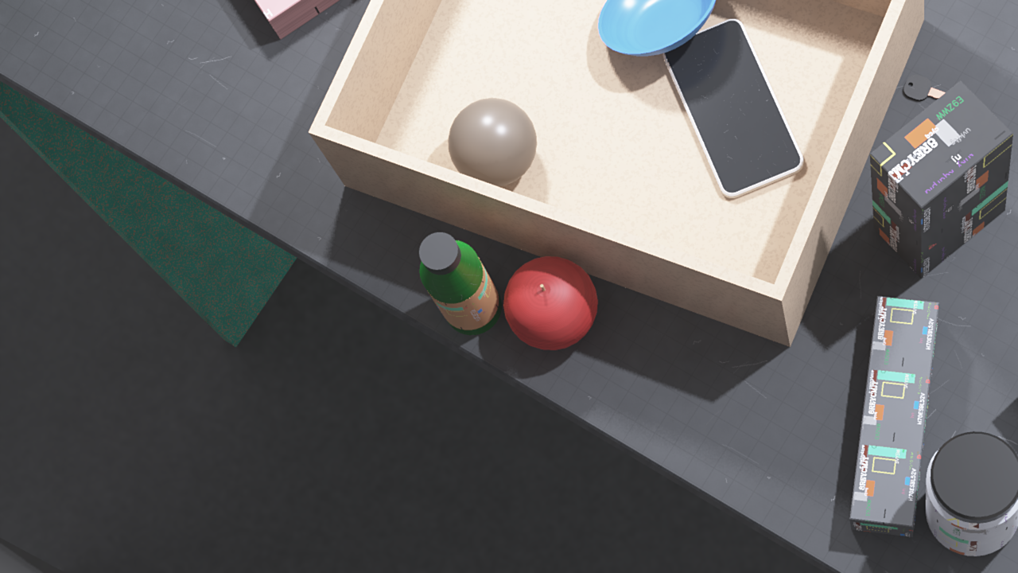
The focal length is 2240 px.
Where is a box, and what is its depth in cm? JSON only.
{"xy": [894, 416], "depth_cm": 170.0}
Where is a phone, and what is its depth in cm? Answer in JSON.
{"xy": [733, 109], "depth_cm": 183.1}
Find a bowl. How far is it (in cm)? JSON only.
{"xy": [651, 24], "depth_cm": 186.5}
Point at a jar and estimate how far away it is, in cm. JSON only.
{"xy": [973, 493], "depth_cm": 158.8}
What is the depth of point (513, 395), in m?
2.748
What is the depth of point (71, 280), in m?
2.900
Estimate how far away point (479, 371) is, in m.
2.766
